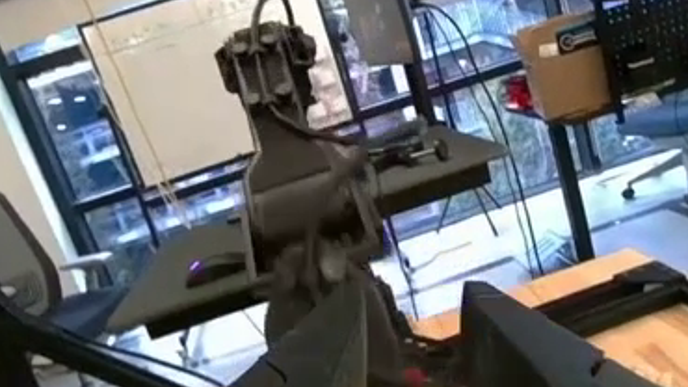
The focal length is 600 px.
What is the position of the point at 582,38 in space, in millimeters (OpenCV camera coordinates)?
(897, -582, 2226)

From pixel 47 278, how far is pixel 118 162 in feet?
3.507

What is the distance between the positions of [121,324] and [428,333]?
0.574 m

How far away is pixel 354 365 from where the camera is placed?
81 millimetres

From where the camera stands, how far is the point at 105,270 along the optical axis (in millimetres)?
2898

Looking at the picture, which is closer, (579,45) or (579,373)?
(579,373)

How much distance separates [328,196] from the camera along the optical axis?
0.368 metres

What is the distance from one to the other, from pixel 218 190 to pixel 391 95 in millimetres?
1091

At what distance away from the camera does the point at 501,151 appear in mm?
1095

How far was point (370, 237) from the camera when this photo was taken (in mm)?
359

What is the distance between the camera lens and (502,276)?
2.899m

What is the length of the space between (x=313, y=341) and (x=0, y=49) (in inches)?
154.94

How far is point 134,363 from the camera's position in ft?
2.131

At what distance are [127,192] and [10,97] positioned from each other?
0.827 meters

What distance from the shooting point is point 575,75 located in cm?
226.5

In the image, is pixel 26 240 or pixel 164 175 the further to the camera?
pixel 164 175

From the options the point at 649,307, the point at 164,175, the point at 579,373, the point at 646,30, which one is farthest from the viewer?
the point at 164,175

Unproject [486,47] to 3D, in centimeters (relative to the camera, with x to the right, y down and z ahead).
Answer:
(86.5, -88.3, 362.5)

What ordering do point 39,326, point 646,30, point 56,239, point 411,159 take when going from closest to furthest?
point 39,326
point 411,159
point 646,30
point 56,239

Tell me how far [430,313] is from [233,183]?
128.0cm

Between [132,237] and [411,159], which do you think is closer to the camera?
[411,159]

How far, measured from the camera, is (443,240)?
3.611m

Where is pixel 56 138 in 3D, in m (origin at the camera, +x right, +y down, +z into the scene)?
(-1.666, -0.318, 3.541)
